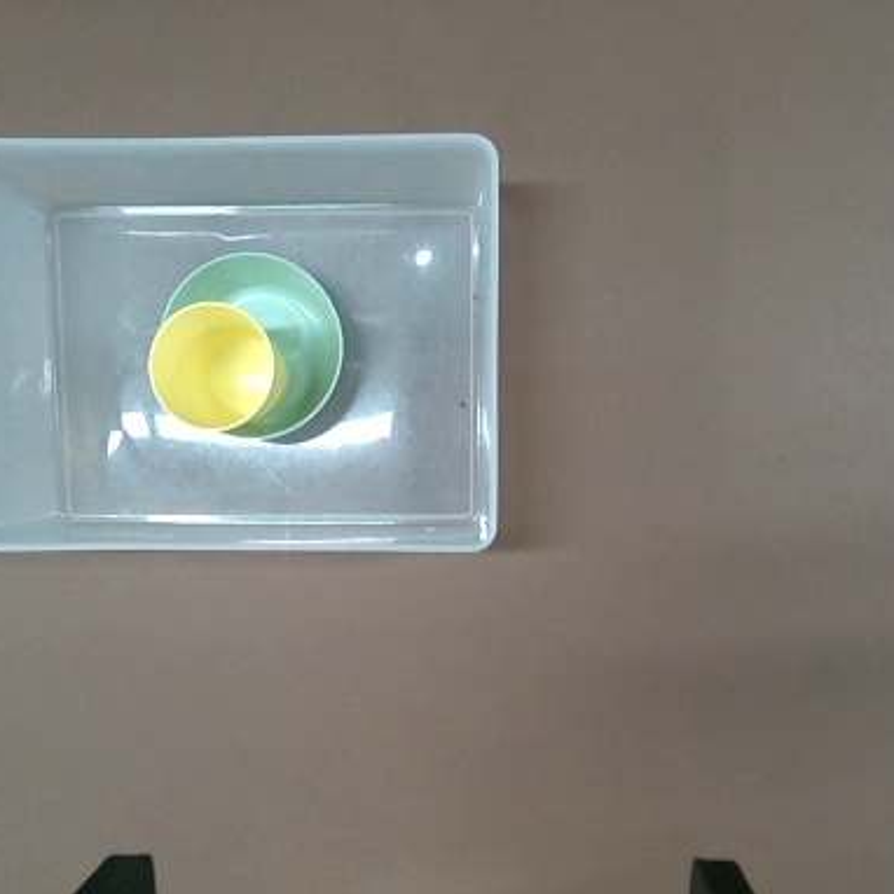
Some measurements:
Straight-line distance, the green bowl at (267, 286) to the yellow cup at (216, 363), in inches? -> 3.6 in.
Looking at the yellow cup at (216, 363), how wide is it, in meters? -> 0.074 m.
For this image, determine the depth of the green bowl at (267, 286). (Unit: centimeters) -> 61.9 cm.
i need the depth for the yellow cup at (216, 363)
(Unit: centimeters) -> 55.9 cm.
